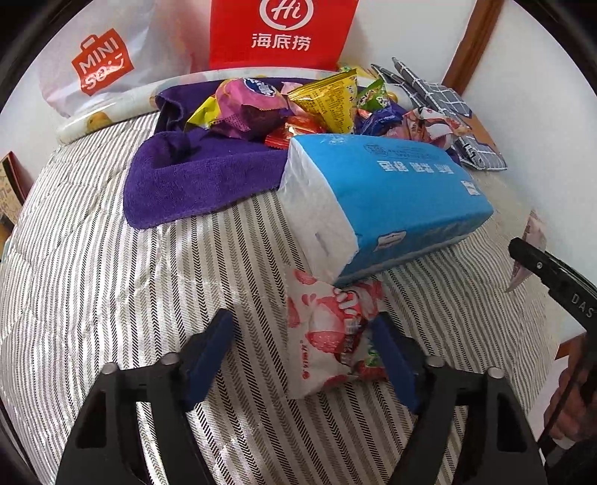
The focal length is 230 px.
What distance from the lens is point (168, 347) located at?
0.103m

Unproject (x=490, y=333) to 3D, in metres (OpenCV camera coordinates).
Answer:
(0.164, 0.070, 0.141)

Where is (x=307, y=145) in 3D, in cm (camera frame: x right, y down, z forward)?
(0.3, -6.2, 12.2)

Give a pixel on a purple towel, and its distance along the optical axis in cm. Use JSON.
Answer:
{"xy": [194, 175], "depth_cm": 12.9}

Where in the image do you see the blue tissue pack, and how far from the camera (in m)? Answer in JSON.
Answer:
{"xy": [388, 202], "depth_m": 0.105}

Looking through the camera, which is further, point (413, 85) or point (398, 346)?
point (413, 85)

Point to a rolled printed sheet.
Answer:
(112, 116)

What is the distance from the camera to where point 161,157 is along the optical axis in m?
0.135

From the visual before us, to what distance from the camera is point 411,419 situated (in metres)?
0.101

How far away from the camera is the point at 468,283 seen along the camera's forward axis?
163 millimetres

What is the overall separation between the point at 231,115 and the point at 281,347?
0.601ft

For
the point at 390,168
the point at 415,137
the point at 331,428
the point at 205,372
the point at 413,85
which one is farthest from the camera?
the point at 413,85

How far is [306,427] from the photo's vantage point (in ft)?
0.309

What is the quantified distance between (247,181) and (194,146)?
0.092m

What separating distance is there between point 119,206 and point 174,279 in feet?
0.310

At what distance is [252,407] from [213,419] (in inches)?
0.86

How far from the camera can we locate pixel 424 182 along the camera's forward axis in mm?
122

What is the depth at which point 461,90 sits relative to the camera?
451 mm

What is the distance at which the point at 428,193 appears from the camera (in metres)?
0.117

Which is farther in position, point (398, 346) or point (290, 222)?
point (290, 222)
